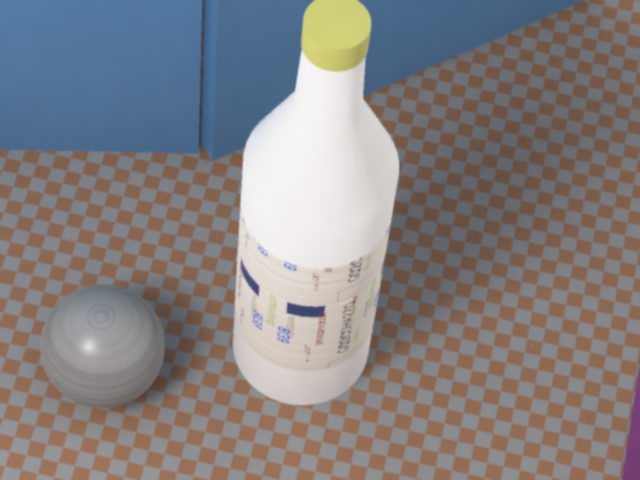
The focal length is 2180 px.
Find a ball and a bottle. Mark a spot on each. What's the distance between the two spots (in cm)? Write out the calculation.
Ball: at (102, 346), depth ≈ 114.1 cm
Bottle: at (314, 220), depth ≈ 103.8 cm
Offset across the image ≈ 12.9 cm
Depth offset = 114.1 - 103.8 = 10.3 cm
Straight-line distance = √(offset across the image² + depth offset²) = √(12.9² + 10.3²) = 16.5 cm
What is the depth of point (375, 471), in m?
1.183
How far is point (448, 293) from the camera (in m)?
1.243
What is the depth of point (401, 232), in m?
1.262
